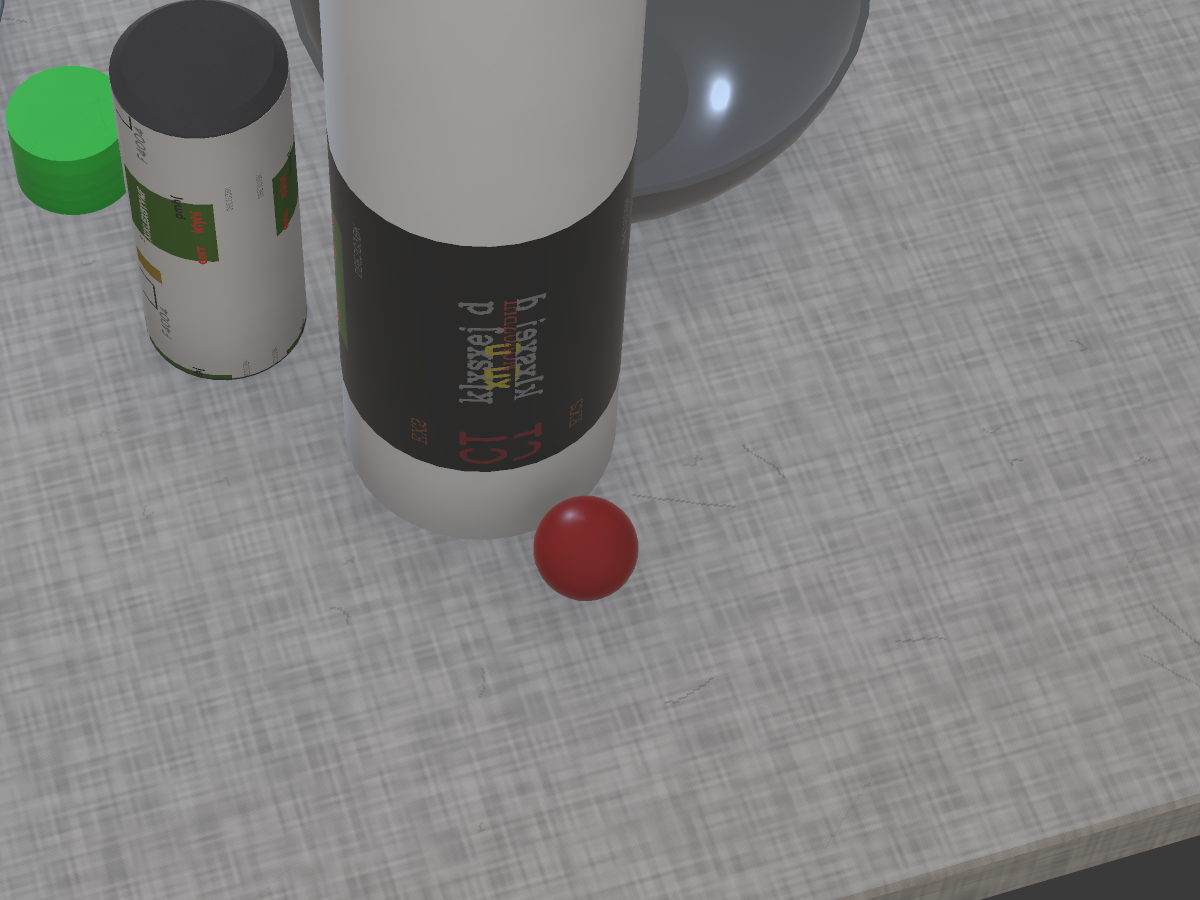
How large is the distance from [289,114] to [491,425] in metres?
0.111

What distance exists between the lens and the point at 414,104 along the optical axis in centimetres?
81.6

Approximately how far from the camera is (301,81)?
3.581 ft

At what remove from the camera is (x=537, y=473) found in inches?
38.05

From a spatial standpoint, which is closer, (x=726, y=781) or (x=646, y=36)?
(x=726, y=781)

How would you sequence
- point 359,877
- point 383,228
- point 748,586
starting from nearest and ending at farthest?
point 383,228
point 359,877
point 748,586

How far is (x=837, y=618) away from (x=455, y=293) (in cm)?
18.1

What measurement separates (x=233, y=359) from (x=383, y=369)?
0.094 m

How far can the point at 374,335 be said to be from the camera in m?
0.919

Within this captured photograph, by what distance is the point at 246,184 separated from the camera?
0.937m

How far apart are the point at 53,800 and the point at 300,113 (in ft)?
0.895

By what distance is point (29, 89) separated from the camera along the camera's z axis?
41.25 inches

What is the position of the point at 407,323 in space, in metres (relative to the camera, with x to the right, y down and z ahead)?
(-0.056, -0.036, 0.901)

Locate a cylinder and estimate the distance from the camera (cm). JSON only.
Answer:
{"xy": [66, 140], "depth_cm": 103.6}

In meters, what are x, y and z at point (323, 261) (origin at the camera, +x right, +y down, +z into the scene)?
(-0.093, -0.063, 1.049)

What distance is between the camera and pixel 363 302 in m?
0.911

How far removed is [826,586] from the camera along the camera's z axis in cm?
98.7
